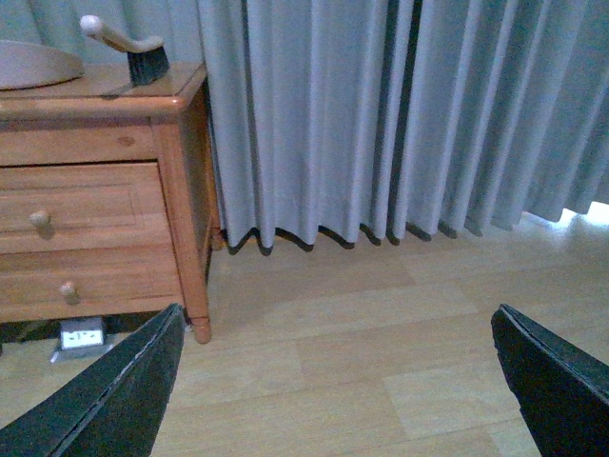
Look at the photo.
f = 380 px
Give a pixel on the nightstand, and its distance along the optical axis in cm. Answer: (x=95, y=190), 59.0 centimetres
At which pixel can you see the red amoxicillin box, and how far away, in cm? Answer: I can't spot any red amoxicillin box.
